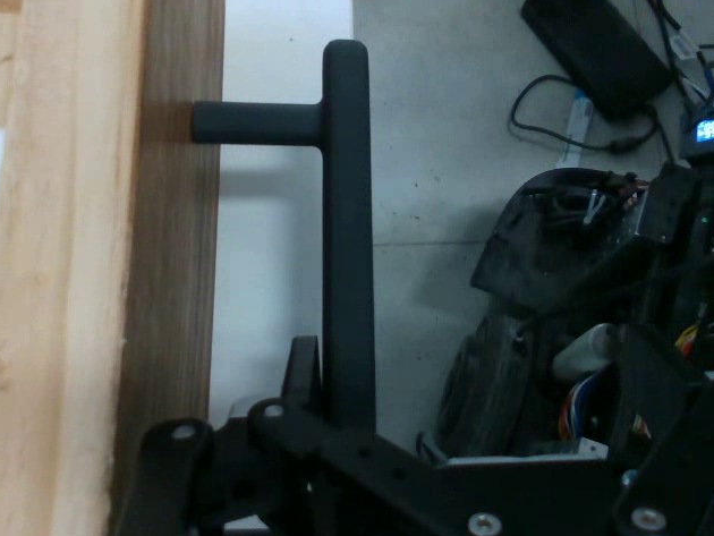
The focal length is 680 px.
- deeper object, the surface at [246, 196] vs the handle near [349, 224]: the surface at [246, 196]
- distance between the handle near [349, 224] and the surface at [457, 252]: 66 centimeters
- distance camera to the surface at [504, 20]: 92 centimeters
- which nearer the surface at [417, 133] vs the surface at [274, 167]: the surface at [274, 167]
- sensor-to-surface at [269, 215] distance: 27 centimeters
